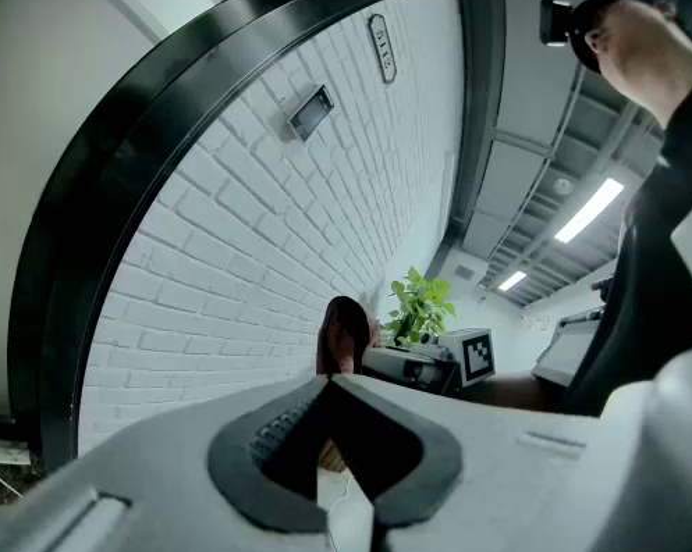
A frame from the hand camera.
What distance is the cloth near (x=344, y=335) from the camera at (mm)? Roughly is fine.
230 mm
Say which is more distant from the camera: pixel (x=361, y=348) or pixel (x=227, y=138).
pixel (x=227, y=138)
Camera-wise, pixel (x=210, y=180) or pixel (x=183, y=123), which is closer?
pixel (x=183, y=123)
